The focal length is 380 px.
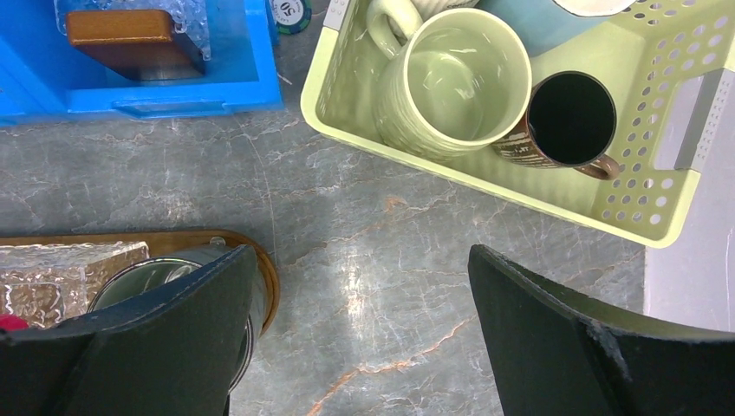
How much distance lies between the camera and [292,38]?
0.315m

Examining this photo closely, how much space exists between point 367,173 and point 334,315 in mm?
129

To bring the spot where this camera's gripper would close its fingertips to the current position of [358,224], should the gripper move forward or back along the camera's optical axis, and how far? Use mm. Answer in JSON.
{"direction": "forward", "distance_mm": 182}

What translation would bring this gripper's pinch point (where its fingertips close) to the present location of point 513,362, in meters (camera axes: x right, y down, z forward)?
(0.043, 0.026, -0.045)

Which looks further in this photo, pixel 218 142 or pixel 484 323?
pixel 218 142

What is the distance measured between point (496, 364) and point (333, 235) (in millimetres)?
223

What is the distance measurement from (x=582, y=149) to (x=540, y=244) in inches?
4.39

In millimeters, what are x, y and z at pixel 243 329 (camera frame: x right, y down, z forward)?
(-43, 43, 133)

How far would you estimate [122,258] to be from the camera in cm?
27.5

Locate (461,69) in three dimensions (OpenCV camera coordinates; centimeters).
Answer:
(8.4, -12.2, 32.6)

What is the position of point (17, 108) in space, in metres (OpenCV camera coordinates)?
(-0.224, -0.065, 0.240)

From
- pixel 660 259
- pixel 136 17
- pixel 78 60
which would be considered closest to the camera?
pixel 136 17

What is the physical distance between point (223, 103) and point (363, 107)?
0.385 feet

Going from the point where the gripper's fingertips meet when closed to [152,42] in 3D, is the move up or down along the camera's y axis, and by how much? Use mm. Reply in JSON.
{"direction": "up", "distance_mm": 119}

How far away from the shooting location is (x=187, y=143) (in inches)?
12.14

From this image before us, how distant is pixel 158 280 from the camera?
20.5cm

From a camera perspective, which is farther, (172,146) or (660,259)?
(660,259)

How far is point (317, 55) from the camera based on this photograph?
0.238 meters

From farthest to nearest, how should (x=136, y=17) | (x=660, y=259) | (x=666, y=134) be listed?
(x=660, y=259)
(x=666, y=134)
(x=136, y=17)

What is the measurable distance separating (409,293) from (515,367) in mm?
240

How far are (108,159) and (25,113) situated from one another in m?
0.064

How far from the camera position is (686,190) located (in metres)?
0.279

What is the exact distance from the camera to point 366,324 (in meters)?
0.337

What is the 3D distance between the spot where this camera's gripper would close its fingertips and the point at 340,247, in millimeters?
182

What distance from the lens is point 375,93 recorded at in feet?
1.022

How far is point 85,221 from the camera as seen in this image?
0.301 meters
